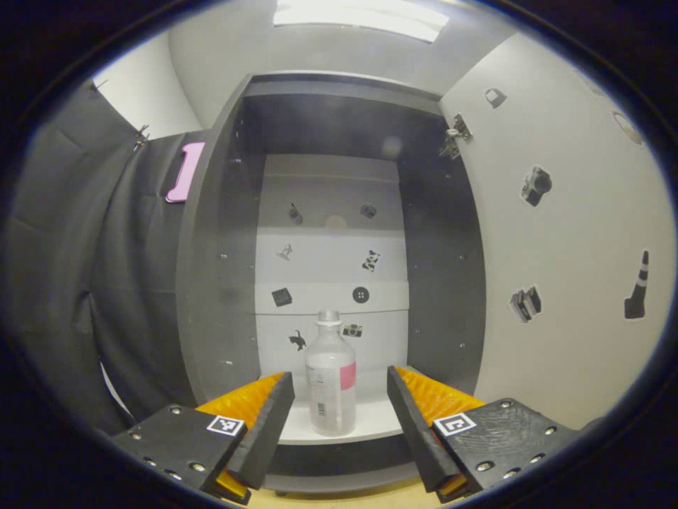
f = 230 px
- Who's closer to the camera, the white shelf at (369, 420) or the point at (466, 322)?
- The white shelf at (369, 420).
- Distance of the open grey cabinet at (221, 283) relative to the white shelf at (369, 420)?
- I get 32.2 cm.
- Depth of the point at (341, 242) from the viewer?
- Roughly 55.3 cm from the viewpoint.
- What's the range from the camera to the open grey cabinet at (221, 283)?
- 28.2 cm from the camera.
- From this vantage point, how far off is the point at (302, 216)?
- It's 55.7 cm away.
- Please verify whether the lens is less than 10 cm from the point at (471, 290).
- no
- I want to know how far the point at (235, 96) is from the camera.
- The camera is 25.0 cm from the point at (235, 96).
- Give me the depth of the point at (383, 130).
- The point at (383, 130) sits about 43.1 cm away.
